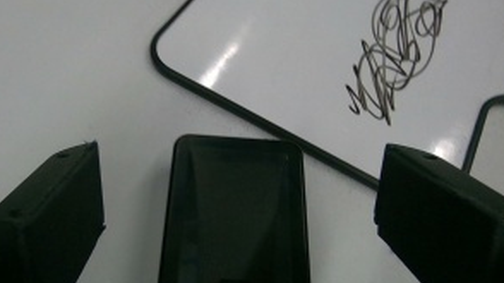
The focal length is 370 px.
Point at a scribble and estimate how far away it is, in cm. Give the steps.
Position in the image: (396, 33)
Edge pixels: (373, 25), (434, 47)
Size in pixels = sqrt((434 - 373)**2 + (47 - 25)**2) = 65 px
Actual size ~ 3.4 cm
Distance from the camera = focal length * actual size / size in pixels = 370 * 3.4 / 65 = 19.4 cm
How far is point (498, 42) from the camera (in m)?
0.203
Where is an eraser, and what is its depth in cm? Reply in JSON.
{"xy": [234, 235], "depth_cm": 12.5}
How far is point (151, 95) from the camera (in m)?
0.185
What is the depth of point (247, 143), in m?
0.141
